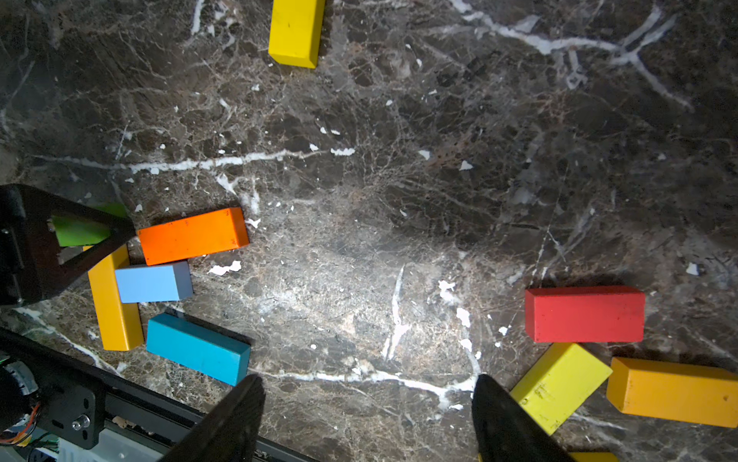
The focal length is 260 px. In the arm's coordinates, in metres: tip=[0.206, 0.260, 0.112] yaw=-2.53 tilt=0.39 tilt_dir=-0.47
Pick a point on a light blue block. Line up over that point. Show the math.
Light blue block: at (183, 342)
Going straight down, the gripper lands at: (393, 291)
Error right in the picture ~ -0.177 m
Error up in the picture ~ -0.050 m
Picture right, in the arm's axes = (cos(yaw), sin(yaw)) = (cos(-2.53), sin(-2.53)) = (-0.819, -0.574)
Picture up, in the arm's axes = (-sin(yaw), cos(yaw)) = (0.574, -0.819)
Move = error right * picture right + error up * picture up = -0.177 * (-0.819, -0.574) + (-0.050) * (0.574, -0.819) = (0.116, 0.143) m
Target = tip + move = (0.206, 0.260) + (0.116, 0.143) = (0.322, 0.403) m
Length of the move = sqrt(0.116**2 + 0.143**2) = 0.184 m
Lined up before moving (within 0.02 m)? 0.184 >= 0.02, so no
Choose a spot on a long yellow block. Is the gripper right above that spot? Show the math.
Long yellow block: at (296, 15)
Going straight down, the gripper lands at: (393, 291)
Error right in the picture ~ -0.064 m
Error up in the picture ~ 0.172 m
Picture right, in the arm's axes = (cos(yaw), sin(yaw)) = (cos(-2.53), sin(-2.53)) = (-0.819, -0.574)
Picture up, in the arm's axes = (-sin(yaw), cos(yaw)) = (0.574, -0.819)
Move = error right * picture right + error up * picture up = -0.064 * (-0.819, -0.574) + 0.172 * (0.574, -0.819) = (0.151, -0.104) m
Target = tip + move = (0.206, 0.260) + (0.151, -0.104) = (0.357, 0.156) m
Length of the move = sqrt(0.151**2 + (-0.104)**2) = 0.183 m
Lined up (within 0.02 m)? 0.183 >= 0.02, so no
